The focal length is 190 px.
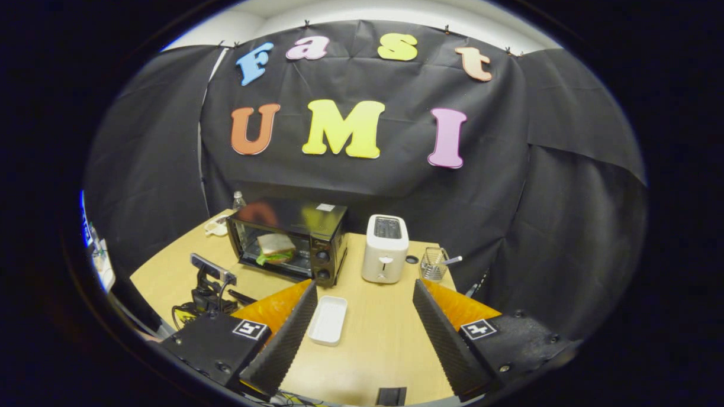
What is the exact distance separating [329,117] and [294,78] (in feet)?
1.09

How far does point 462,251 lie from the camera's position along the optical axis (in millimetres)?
822

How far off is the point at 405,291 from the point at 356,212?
455mm

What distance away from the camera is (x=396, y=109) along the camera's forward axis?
693 millimetres

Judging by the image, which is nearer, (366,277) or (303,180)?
(366,277)

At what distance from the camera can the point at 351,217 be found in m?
0.85

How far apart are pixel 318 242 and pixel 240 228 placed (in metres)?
0.27

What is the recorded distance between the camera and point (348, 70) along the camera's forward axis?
2.146ft

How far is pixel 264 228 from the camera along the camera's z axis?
0.44 m

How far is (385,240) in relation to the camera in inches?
19.45

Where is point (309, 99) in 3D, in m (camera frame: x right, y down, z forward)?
(-0.235, -0.543, 0.718)

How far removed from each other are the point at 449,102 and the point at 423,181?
0.43m

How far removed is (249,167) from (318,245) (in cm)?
71.7

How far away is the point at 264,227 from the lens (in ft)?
1.44

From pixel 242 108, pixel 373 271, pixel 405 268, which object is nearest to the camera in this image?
pixel 373 271

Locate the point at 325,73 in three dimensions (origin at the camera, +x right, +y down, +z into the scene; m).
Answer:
(-0.167, -0.692, 0.666)

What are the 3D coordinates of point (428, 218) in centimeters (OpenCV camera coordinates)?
(29.8, 7.5, 80.3)

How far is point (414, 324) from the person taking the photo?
1.199ft

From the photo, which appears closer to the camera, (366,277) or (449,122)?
(366,277)

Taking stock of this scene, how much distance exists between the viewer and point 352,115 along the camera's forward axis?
725 mm

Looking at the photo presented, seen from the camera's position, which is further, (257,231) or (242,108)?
(242,108)

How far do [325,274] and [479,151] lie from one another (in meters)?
0.81

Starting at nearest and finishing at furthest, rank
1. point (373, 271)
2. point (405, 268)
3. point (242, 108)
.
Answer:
point (373, 271) < point (405, 268) < point (242, 108)
